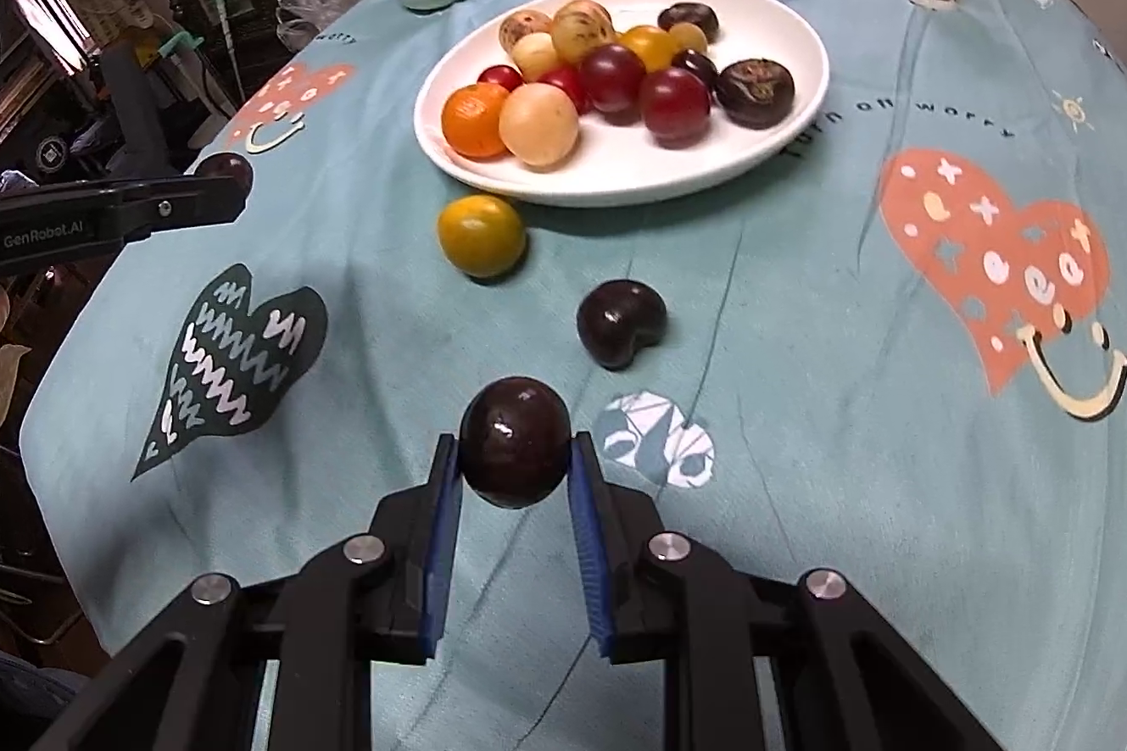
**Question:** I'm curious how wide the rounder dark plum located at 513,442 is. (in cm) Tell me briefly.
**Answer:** Around 2.4 cm, I'd say.

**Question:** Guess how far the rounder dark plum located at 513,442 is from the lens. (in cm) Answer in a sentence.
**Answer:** The camera is 10.9 cm from the rounder dark plum located at 513,442.

